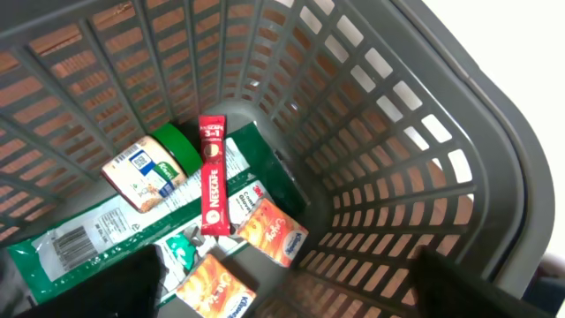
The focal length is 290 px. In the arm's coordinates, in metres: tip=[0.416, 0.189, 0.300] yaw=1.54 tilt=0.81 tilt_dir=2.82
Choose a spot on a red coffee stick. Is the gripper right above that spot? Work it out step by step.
Red coffee stick: pixel (210, 123)
Spot straight below the gripper: (215, 254)
Offset right in the image ≈ -0.021 m
Offset up in the image ≈ 0.165 m
Image right, in the arm's axes = (cos(yaw), sin(yaw)) = (cos(1.54), sin(1.54)) = (0.031, 1.000)
Image up, in the arm's axes = (-sin(yaw), cos(yaw)) = (-1.000, 0.031)
Move = offset right × image right + offset up × image up = -0.021 × (0.031, 1.000) + 0.165 × (-1.000, 0.031) = (-0.166, -0.016) m
New position = tip + move = (0.416, 0.189) + (-0.166, -0.016) = (0.250, 0.173) m
Length of the move = √((-0.166)² + (-0.016)²) = 0.167 m
Lined up (within 0.02 m)? 0.167 ≥ 0.02, so no
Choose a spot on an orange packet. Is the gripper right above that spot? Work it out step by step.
Orange packet: pixel (271, 230)
Spot straight below the gripper: (215, 254)
Offset right in the image ≈ 0.060 m
Offset up in the image ≈ 0.027 m
Image right, in the arm's axes = (cos(yaw), sin(yaw)) = (cos(1.54), sin(1.54)) = (0.031, 1.000)
Image up, in the arm's axes = (-sin(yaw), cos(yaw)) = (-1.000, 0.031)
Move = offset right × image right + offset up × image up = 0.060 × (0.031, 1.000) + 0.027 × (-1.000, 0.031) = (-0.025, 0.061) m
New position = tip + move = (0.416, 0.189) + (-0.025, 0.061) = (0.391, 0.250) m
Length of the move = √((-0.025)² + 0.061²) = 0.066 m
Lined up (within 0.02 m)? 0.066 ≥ 0.02, so no
